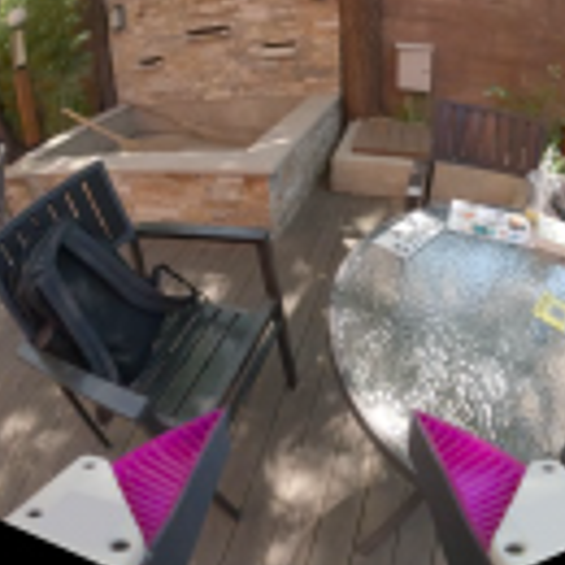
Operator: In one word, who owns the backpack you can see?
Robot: Unknown
Operator: What is the depth value of the brick wall at (245,10), in feet? Tell me briefly.
Robot: Roughly 9.4 feet from the viewpoint.
Operator: what is distance of the surface at (384,445) to the camera
Answer in feet. Answer in a sentence.
Robot: The camera is 1.4 feet from the surface at (384,445).
Operator: So how far away from us is the point at (189,141) in this picture, in feet? Answer in a sentence.
Robot: It's about 11.7 feet away.
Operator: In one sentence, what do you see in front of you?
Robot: I see an outdoor patio with a dark slatted chair holding a dark backpack, a round glass-topped table with some items on it, and a stone-faced basin behind them.
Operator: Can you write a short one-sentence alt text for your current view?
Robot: A backpack rests on a dark chair beside a round glass table on a sunlit wooden deck.
